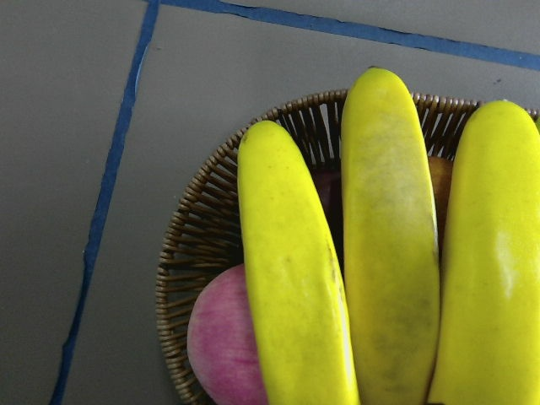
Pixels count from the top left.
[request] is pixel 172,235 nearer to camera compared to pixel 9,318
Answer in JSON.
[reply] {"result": true}
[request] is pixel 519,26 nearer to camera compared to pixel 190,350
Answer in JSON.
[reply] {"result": false}
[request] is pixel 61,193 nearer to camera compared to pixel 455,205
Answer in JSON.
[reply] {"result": false}
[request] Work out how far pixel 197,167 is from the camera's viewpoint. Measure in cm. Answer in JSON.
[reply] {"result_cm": 27.1}
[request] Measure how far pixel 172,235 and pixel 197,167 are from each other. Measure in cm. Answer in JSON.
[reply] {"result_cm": 6.3}
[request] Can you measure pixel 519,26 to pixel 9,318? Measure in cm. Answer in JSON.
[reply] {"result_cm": 40.5}
